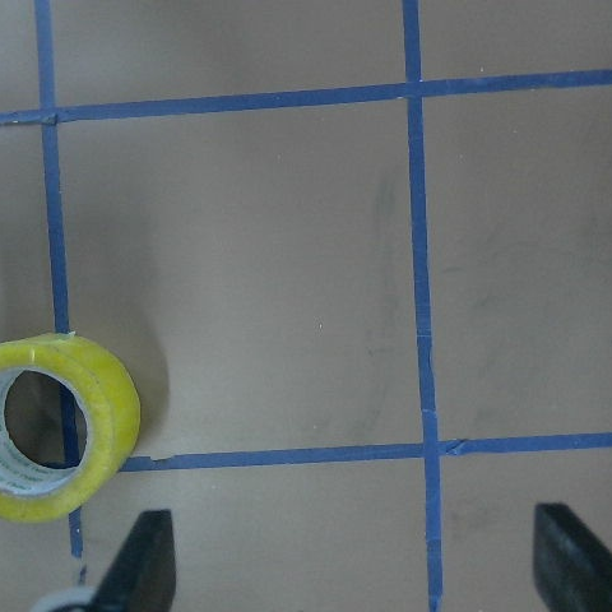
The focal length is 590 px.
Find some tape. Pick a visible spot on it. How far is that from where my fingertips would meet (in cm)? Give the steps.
Where the fingertips would meet: at (349, 519), depth ≈ 16.0 cm
Tape: at (13, 487), depth ≈ 36.9 cm
Ahead = object depth - fingertip depth = 36.9 - 16.0 = 20.9 cm
Right of the fingertips ≈ -19.4 cm
Down from the fingertips ≈ 5.6 cm
Total distance = sqrt(ahead^2 + right^2 + down^2) = sqrt(20.9^2 + (-19.4)^2 + 5.6^2) = 29.1 cm
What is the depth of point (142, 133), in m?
0.392
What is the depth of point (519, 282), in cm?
39.2
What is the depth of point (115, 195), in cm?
39.6
